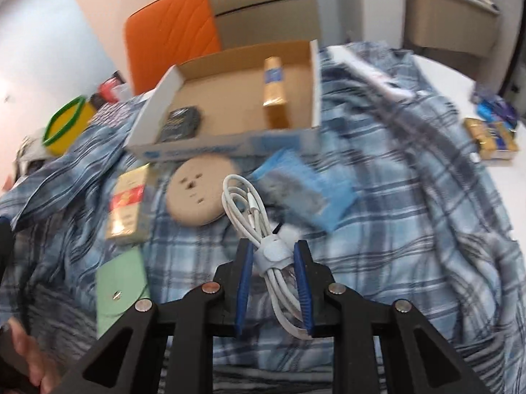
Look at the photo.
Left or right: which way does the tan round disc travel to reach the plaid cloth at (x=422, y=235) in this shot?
right
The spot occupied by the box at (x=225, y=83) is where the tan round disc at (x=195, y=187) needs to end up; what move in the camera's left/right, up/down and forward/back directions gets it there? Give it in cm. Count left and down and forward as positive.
(-0.6, -16.4, 10.0)
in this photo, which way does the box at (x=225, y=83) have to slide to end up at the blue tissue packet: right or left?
right
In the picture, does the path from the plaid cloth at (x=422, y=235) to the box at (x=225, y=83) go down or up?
up
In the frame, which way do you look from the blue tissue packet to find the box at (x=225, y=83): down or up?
up
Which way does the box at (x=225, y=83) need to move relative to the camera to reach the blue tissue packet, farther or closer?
closer
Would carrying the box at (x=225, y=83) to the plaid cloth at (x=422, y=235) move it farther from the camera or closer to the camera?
closer
